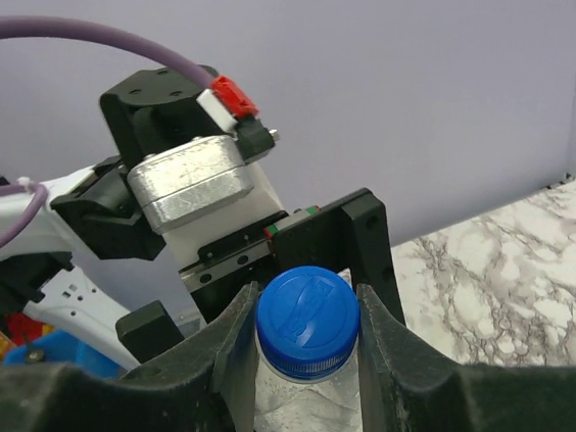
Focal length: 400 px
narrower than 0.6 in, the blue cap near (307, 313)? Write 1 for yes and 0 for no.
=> 0
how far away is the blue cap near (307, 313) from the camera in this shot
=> 12.3 cm
